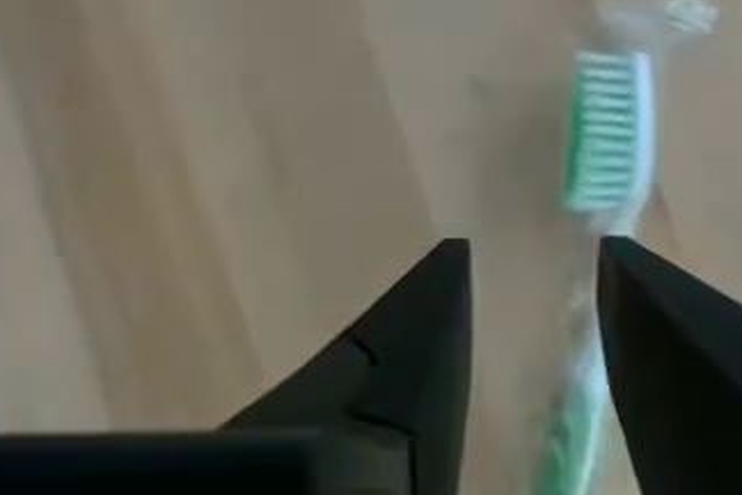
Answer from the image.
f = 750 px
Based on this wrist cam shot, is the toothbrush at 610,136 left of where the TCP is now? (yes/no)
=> no
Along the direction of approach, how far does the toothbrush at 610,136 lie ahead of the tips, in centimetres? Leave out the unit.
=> 4.2
